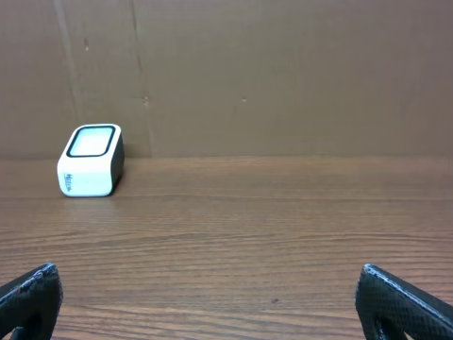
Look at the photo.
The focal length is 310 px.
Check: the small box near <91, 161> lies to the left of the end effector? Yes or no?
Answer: yes
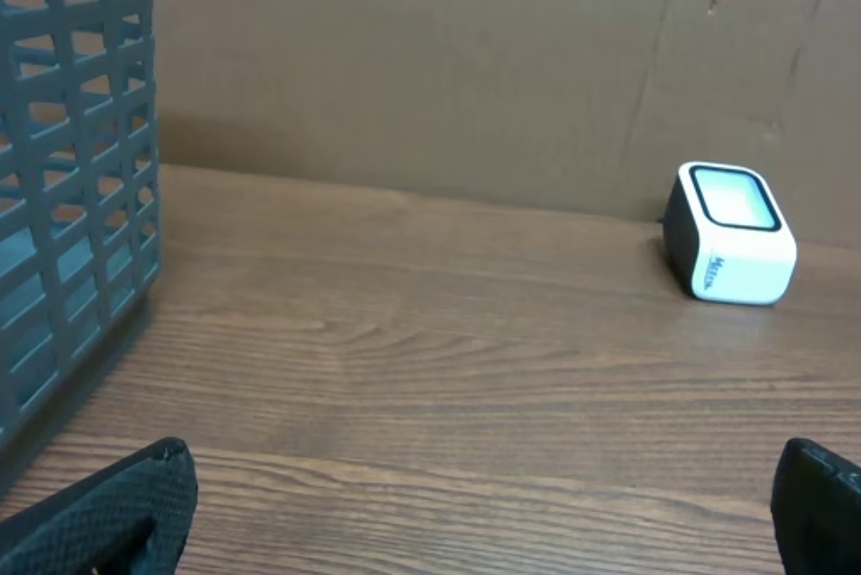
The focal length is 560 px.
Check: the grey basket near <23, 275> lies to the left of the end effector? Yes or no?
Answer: yes
